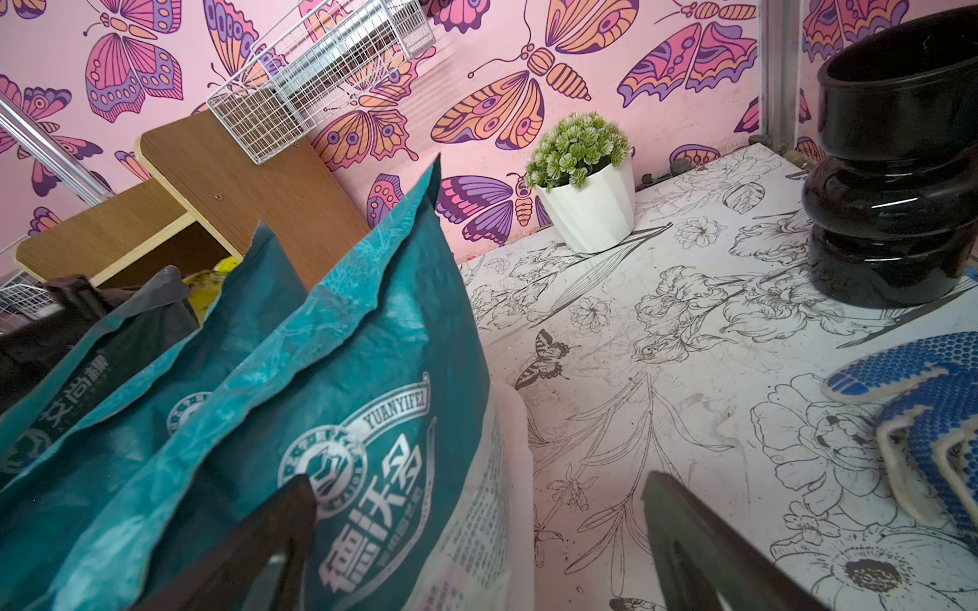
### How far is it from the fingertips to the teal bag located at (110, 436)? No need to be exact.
roughly 16 centimetres

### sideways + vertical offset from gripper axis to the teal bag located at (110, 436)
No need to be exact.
15 centimetres left; 2 centimetres down

